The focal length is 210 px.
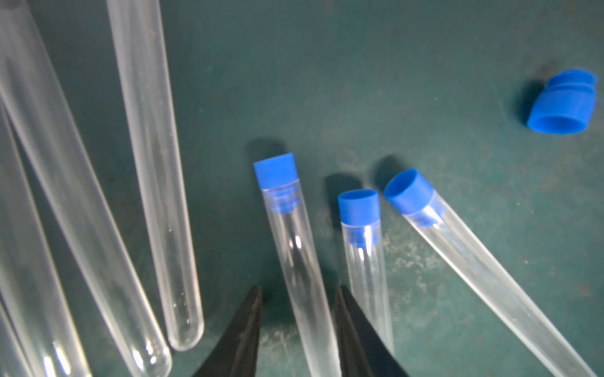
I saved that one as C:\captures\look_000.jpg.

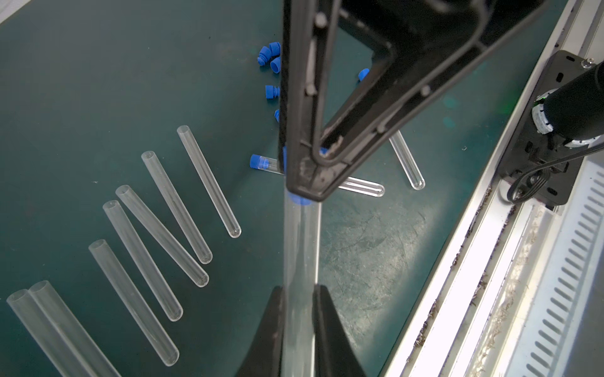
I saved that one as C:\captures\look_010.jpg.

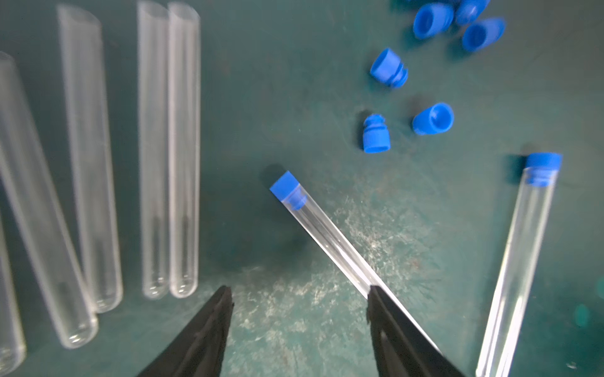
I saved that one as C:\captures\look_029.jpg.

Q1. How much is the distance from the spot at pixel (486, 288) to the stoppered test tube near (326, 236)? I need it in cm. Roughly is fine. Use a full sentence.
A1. Going straight from the spot at pixel (486, 288) to the stoppered test tube near (326, 236) covers 12 centimeters.

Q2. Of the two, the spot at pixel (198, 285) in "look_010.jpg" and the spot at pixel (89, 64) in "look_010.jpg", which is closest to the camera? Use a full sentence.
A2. Measured from the camera, the closer of the spot at pixel (198, 285) in "look_010.jpg" and the spot at pixel (89, 64) in "look_010.jpg" is the spot at pixel (198, 285) in "look_010.jpg".

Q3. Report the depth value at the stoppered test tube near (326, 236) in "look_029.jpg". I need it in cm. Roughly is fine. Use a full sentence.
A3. The distance from the camera to the stoppered test tube near (326, 236) in "look_029.jpg" is 13 centimeters.

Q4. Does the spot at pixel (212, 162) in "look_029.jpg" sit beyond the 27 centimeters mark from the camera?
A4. No

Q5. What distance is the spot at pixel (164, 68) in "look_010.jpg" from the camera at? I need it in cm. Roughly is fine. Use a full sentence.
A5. The photo places the spot at pixel (164, 68) in "look_010.jpg" at a depth of 30 centimeters.

